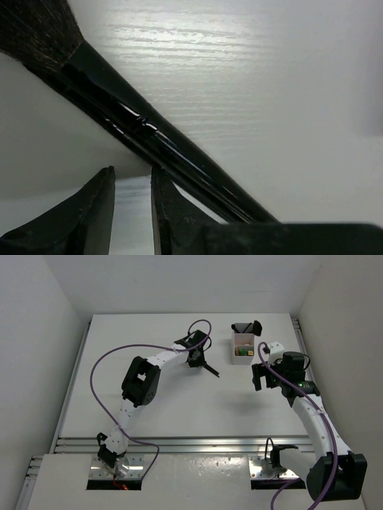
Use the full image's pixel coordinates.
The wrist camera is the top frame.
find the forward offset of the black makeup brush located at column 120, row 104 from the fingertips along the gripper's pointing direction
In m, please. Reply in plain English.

In the gripper's forward direction, the gap from the tips to the black makeup brush located at column 120, row 104 measures 0.015 m.

